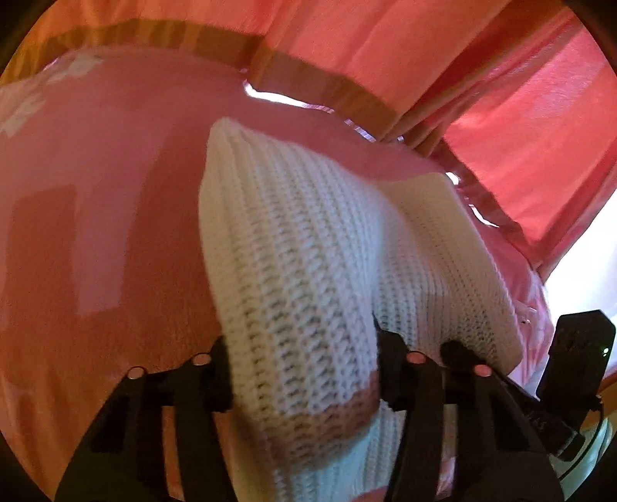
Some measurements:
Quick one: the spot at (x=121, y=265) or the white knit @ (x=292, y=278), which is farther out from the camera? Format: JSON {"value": "spot at (x=121, y=265)"}
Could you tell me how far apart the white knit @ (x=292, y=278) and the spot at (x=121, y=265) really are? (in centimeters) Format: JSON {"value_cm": 12.4}
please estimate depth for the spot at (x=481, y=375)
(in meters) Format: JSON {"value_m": 0.062}
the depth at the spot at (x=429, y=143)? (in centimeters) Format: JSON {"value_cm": 46.9}
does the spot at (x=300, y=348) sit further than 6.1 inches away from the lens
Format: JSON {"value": false}
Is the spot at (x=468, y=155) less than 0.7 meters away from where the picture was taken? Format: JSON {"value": true}
